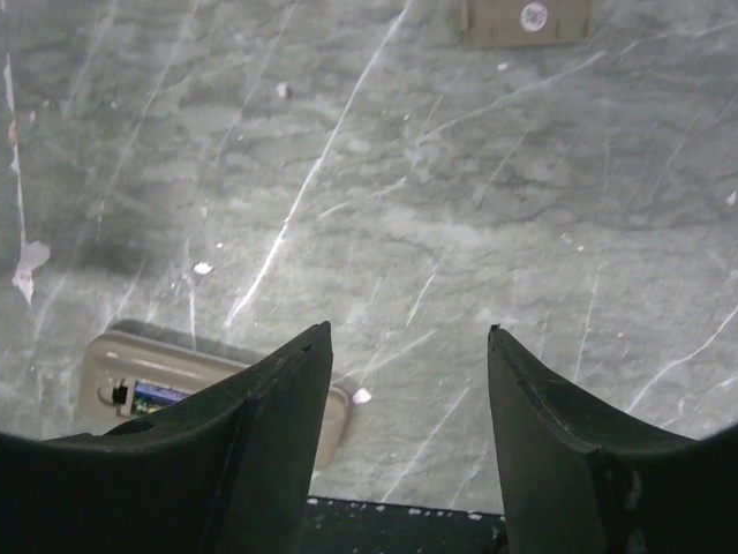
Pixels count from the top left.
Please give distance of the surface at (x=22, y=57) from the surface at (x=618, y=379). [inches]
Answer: Roughly 12.9in in a straight line.
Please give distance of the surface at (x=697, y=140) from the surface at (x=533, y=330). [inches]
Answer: Roughly 4.8in in a straight line.
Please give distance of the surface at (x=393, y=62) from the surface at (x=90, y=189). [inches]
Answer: Roughly 6.0in in a straight line.
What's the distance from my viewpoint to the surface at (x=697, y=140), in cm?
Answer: Somewhere near 22.2cm.
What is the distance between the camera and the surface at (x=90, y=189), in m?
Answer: It's roughly 0.248m from the lens.
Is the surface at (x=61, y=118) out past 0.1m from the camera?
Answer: Yes
